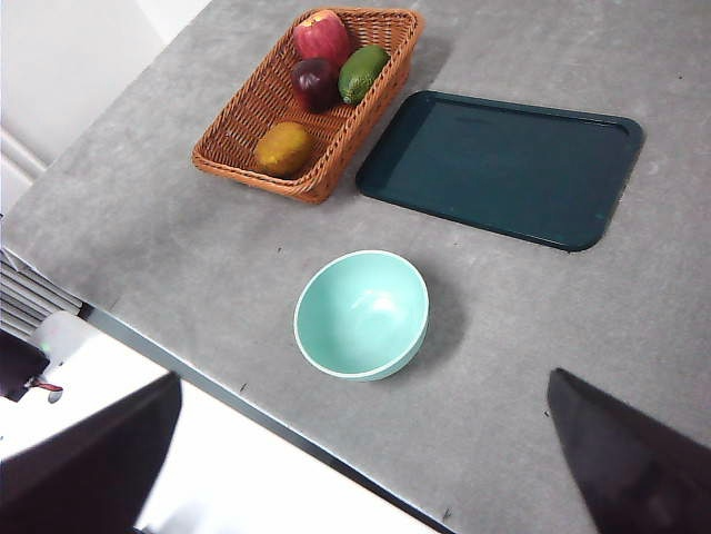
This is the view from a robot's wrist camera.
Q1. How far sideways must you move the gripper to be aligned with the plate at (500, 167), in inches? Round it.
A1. Something like 6 inches to the right.

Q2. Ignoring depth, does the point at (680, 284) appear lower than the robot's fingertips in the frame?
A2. No.

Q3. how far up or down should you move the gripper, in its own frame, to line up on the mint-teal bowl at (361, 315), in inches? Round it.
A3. Move the gripper 6 inches down.

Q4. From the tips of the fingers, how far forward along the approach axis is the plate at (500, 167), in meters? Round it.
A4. Roughly 0.42 meters ahead of the tips.

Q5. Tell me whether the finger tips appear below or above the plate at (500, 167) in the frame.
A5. In the frame, the finger tips are below the plate at (500, 167).

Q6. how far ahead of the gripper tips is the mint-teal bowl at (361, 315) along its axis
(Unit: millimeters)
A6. Roughly 323 millimeters.

